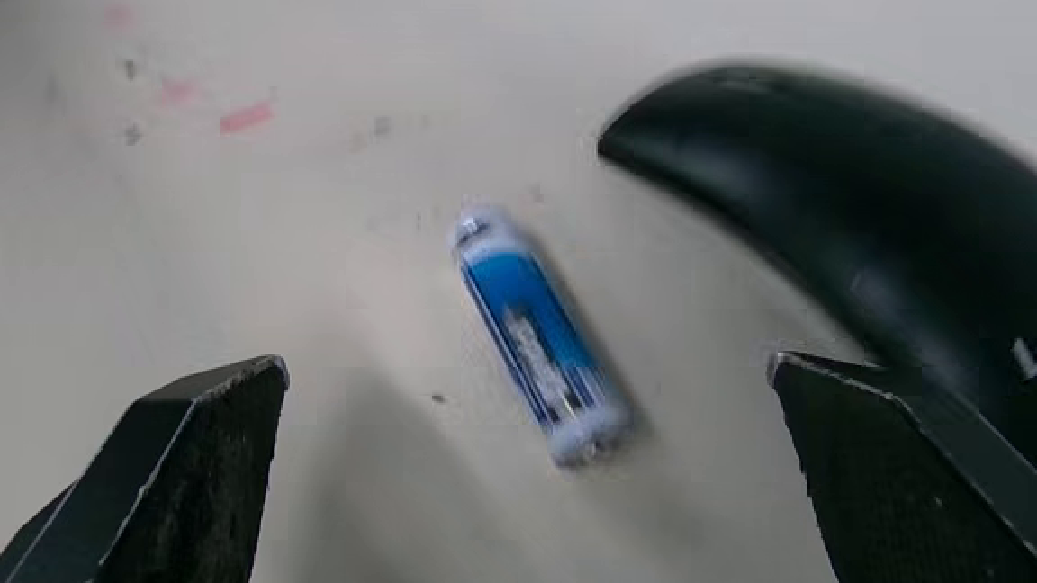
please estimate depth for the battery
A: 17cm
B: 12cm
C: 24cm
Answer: B: 12cm
